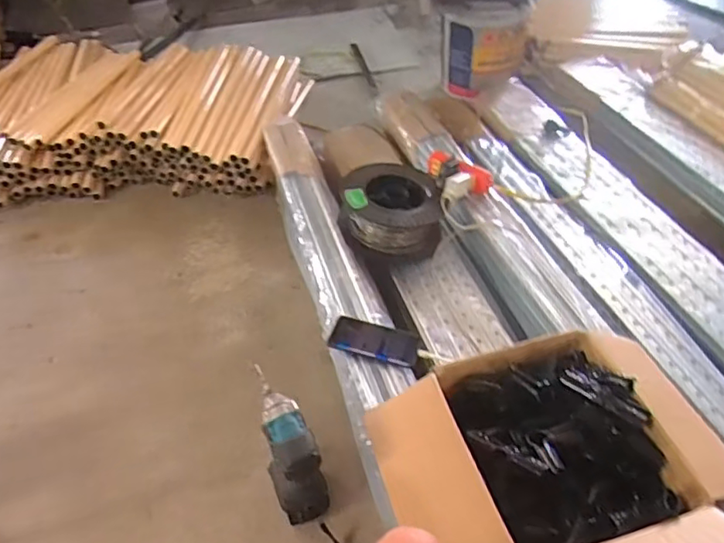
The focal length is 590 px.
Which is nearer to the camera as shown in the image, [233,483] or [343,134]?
[233,483]

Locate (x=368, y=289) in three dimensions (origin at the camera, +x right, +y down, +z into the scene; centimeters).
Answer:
(1.3, 3.6, 115.8)

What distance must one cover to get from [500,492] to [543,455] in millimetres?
86

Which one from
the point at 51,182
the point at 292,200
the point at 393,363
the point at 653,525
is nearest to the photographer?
the point at 653,525

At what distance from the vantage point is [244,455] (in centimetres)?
107.5

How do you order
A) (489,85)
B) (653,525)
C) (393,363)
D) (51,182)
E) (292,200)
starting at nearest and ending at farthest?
1. (653,525)
2. (393,363)
3. (292,200)
4. (51,182)
5. (489,85)

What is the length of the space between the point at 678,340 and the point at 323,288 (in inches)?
27.19

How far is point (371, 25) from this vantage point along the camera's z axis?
89.43 inches

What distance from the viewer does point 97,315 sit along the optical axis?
1.373 meters

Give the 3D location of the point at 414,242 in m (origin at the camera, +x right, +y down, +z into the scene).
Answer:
(0.122, -0.067, 1.351)

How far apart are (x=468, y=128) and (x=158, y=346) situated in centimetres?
102.2

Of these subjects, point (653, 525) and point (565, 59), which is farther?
point (565, 59)

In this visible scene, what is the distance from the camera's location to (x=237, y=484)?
1.046 m

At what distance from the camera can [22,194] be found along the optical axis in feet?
5.262

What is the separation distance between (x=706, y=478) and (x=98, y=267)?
4.456 feet

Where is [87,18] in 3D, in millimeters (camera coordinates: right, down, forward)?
(-1147, -1057, 2452)

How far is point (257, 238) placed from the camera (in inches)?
59.08

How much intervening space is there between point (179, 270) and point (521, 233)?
0.821m

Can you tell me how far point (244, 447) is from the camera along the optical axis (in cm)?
108.3

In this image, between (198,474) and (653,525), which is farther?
(198,474)

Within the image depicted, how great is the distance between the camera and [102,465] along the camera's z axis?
3.508 feet

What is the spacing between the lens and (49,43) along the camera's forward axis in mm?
2157

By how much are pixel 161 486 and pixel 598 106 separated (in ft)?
4.980
